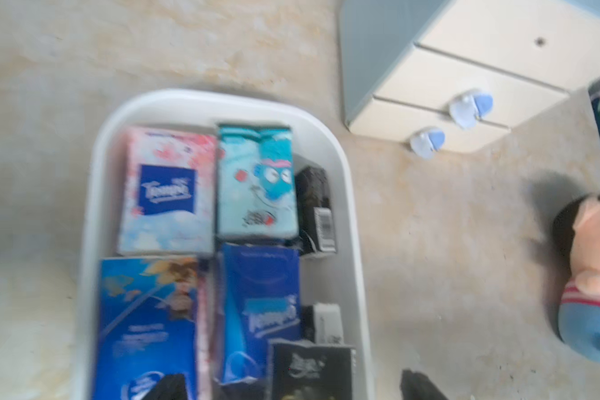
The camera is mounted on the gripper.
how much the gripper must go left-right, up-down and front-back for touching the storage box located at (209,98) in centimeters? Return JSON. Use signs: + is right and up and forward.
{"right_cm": -6.0, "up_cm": 6.4, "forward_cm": 14.8}
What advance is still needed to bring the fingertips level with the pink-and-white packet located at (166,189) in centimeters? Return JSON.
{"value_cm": 10.3}
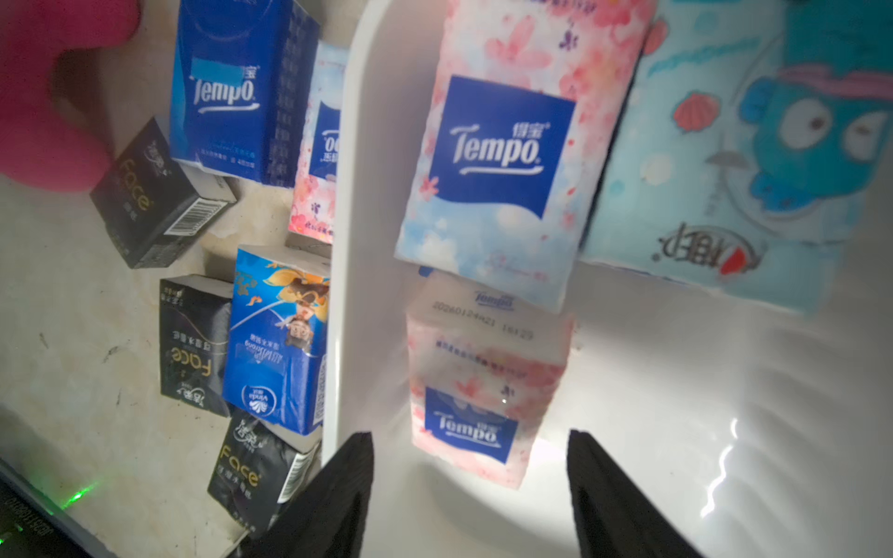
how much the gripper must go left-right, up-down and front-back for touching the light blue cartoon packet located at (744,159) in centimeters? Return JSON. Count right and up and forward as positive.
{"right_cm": 6.3, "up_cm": 7.8, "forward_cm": 1.1}
